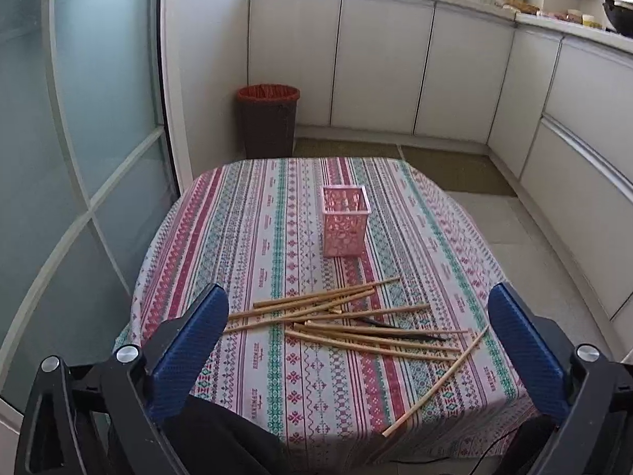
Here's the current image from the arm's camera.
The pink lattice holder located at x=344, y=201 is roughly 6.9 centimetres across.
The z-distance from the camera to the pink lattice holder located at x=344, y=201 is 54.7 centimetres.
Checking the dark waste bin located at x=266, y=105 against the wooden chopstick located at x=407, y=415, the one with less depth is the wooden chopstick.
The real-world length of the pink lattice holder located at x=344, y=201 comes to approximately 12.2 centimetres.
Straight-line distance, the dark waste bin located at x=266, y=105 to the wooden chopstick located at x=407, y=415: 109.8 centimetres.
